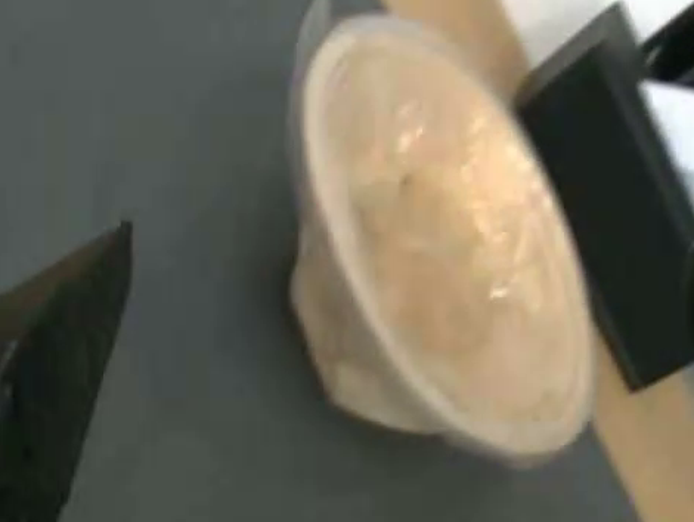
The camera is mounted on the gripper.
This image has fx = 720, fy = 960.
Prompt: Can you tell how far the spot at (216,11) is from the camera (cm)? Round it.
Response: 33

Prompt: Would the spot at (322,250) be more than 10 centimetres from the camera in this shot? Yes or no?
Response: yes

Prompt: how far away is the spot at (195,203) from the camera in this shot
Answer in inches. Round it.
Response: 11

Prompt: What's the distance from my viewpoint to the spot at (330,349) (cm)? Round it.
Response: 27

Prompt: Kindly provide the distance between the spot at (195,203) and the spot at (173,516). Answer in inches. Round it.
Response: 4

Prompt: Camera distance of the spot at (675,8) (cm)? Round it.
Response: 61

